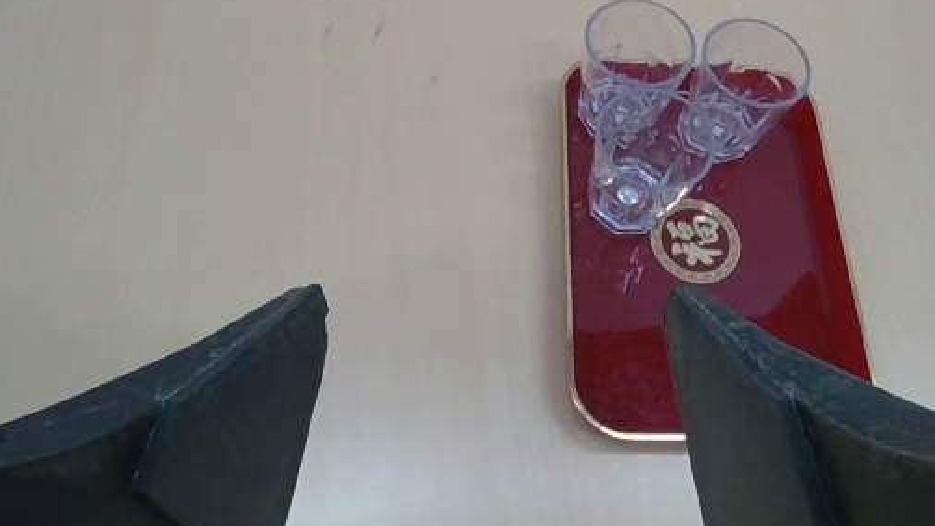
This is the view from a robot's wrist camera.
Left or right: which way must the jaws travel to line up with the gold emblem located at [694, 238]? right
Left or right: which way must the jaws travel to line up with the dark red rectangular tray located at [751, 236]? right
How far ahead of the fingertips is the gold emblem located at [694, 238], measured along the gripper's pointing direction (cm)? 18.1
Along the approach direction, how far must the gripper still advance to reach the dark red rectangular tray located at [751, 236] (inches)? 7.3
